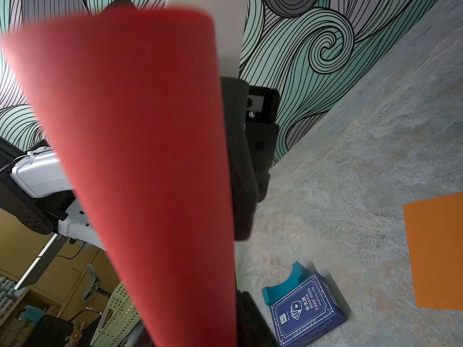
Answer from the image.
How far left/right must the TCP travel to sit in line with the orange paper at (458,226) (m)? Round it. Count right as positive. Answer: +0.26
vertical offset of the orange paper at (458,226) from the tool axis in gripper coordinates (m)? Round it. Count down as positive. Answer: +0.06
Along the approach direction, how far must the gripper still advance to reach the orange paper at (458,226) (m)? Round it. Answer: 0.12
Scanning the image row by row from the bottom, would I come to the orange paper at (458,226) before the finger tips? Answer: no
